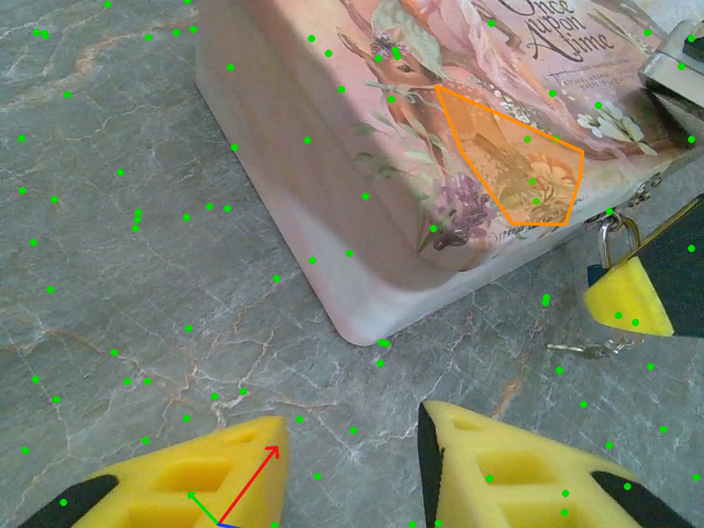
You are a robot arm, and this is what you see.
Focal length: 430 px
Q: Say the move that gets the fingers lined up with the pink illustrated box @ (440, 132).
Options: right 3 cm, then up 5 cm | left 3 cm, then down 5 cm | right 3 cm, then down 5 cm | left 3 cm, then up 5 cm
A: right 3 cm, then up 5 cm
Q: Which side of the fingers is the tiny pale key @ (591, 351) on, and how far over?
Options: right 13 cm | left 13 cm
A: right 13 cm
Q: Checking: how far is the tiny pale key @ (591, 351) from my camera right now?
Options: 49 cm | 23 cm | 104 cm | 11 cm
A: 23 cm
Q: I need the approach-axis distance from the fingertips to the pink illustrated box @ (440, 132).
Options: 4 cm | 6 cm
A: 6 cm
